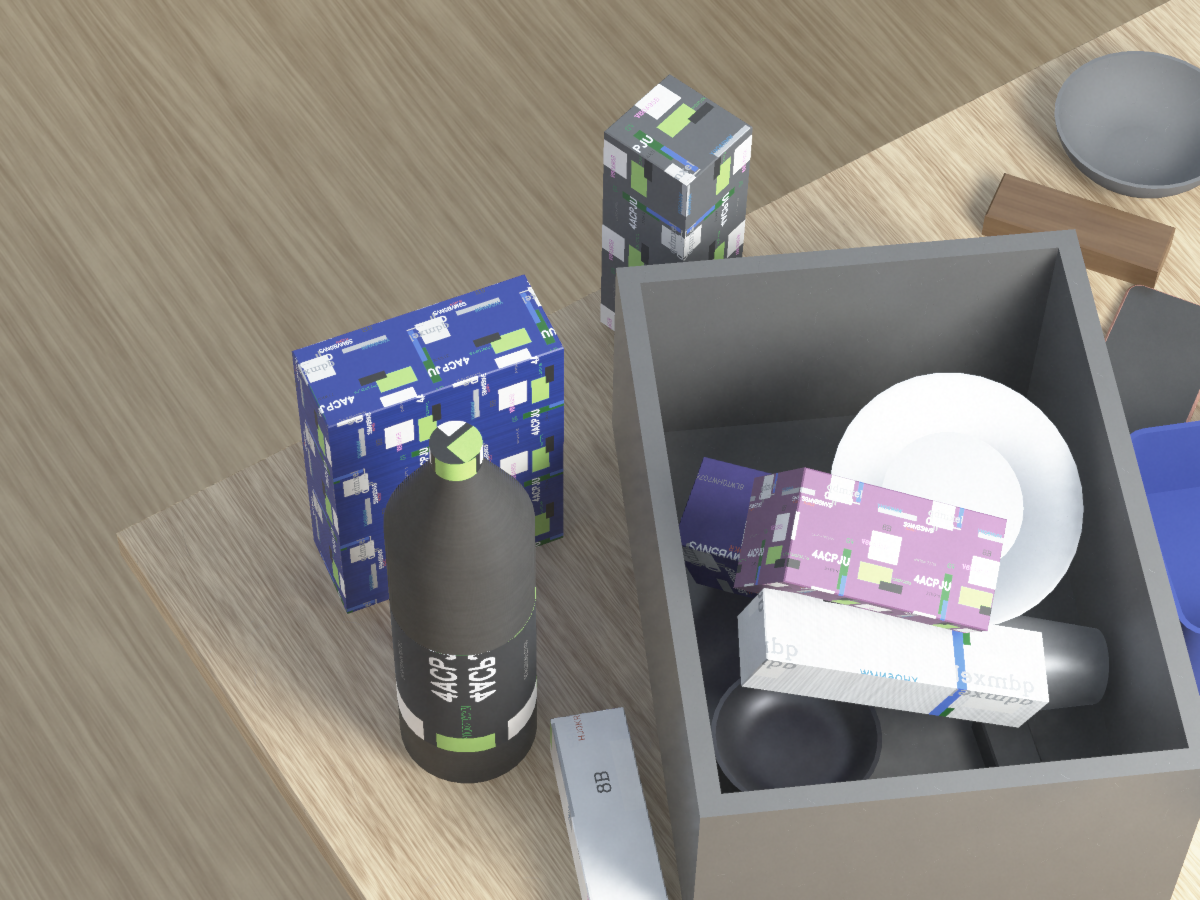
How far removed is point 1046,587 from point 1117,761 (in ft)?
0.55

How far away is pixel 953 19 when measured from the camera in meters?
3.51

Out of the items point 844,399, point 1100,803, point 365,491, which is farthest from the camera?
point 844,399

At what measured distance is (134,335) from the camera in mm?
3230

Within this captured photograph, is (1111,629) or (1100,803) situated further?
(1111,629)

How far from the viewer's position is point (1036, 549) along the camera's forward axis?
6.239 ft

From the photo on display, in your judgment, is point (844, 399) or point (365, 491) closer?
point (365, 491)

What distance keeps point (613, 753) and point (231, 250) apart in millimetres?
1510

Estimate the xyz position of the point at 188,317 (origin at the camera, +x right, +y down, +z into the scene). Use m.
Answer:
(-0.437, -0.141, 3.245)

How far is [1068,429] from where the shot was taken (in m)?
1.99

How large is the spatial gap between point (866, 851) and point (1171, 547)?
1.241 feet

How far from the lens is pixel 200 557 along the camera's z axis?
202.9 centimetres

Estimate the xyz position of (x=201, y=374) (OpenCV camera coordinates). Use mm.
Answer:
(-418, -79, 3201)

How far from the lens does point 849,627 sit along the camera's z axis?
5.914 ft

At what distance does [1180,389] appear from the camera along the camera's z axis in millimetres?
2109

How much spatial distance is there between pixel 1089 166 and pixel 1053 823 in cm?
58.2

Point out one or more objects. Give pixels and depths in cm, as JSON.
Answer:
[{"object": "bowl", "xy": [1133, 123], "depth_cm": 225.4}, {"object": "box", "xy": [409, 393], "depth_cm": 184.8}]

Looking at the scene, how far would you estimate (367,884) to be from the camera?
189.2 centimetres
